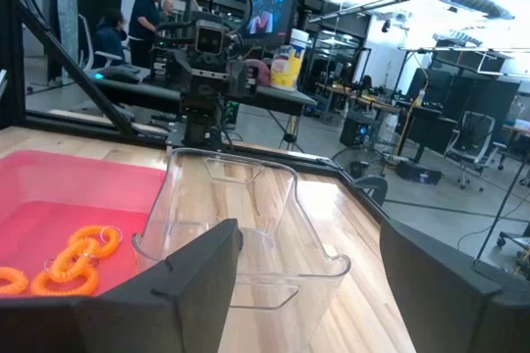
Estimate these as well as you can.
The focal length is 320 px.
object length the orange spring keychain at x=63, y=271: 2.4 in
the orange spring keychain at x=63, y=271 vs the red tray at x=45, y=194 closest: The orange spring keychain
